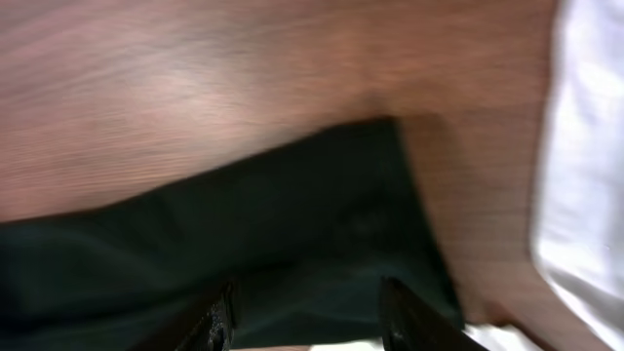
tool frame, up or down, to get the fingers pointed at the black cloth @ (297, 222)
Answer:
Down.
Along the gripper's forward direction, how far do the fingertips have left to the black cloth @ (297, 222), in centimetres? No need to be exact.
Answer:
9 cm.
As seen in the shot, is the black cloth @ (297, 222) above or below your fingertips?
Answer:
Above.
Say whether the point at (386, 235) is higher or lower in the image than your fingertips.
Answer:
Higher.
